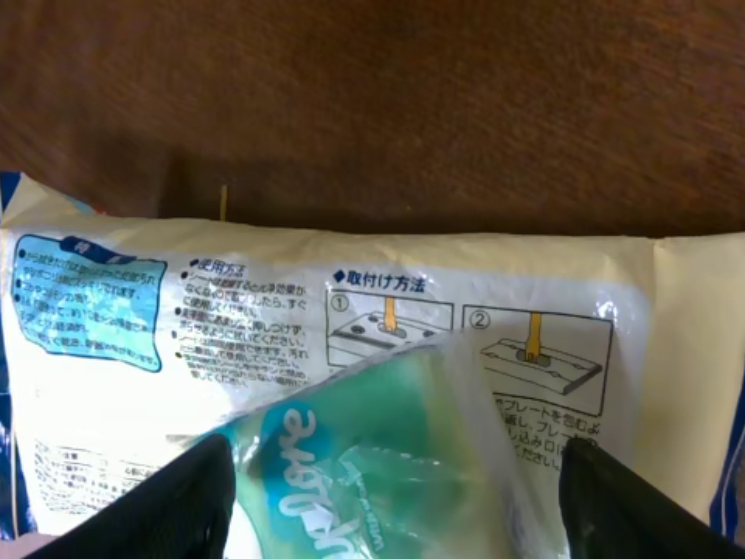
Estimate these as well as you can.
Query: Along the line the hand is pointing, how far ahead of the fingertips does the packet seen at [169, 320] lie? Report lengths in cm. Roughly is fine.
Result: 4 centimetres
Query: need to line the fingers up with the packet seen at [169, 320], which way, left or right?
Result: left
